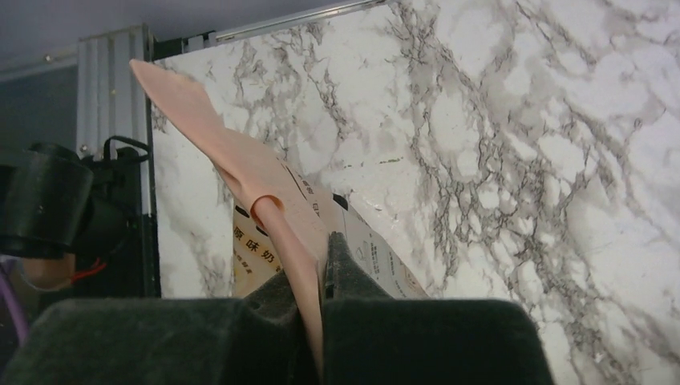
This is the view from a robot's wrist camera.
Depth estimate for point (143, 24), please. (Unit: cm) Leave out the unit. 48.2
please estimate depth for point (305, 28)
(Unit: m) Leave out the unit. 0.461
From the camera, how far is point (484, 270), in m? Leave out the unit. 0.345
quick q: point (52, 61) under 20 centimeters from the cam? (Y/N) N.
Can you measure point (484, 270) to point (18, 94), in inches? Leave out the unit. 24.5
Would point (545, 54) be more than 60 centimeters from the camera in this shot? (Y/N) N.
